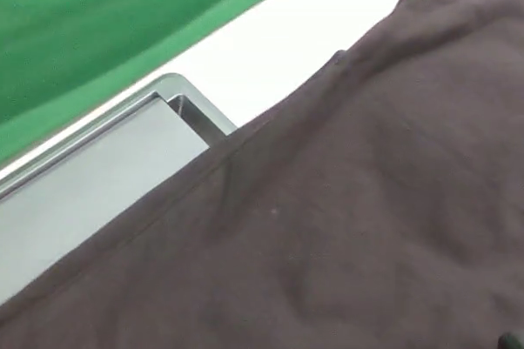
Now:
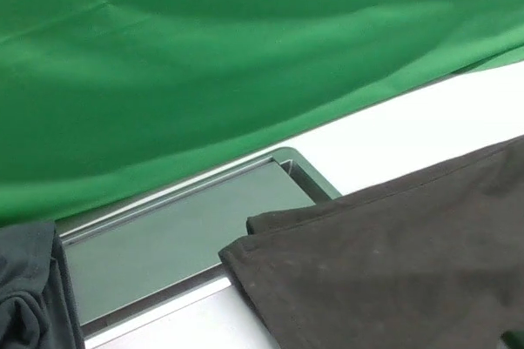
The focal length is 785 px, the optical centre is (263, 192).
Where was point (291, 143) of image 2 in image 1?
[176, 64]
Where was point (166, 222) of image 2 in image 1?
[38, 204]
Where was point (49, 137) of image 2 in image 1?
out of view
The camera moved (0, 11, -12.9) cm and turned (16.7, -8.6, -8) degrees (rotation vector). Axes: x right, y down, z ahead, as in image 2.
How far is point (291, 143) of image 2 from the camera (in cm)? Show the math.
In image 1: (176, 64)
Lens distortion: small
Without the rotation = (176, 64) rotated by (-16.7, 8.6, 8) degrees = (297, 292)
Parallax in y = 292 - 143 = 149 px
Pixels from centre = 292 - 192 = 100 px
Depth = (focal length * move down - pixels from centre * move ahead) / parallax = (785 * 11 - 100 * (-12.9)) / 149 = (8635 - (-1290)) / 149 = 9925 / 149 = 66.6 cm
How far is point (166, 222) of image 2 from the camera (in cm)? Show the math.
In image 1: (38, 204)
Lens distortion: small
Without the rotation = (38, 204) rotated by (-16.7, 8.6, 8) degrees = (139, 412)
Parallax in y = 412 - 222 = 190 px
Pixels from centre = 412 - 192 = 220 px
Depth = (focal length * move down - pixels from centre * move ahead) / parallax = (785 * 11 - 220 * (-12.9)) / 190 = (8635 - (-2838)) / 190 = 11473 / 190 = 60.4 cm
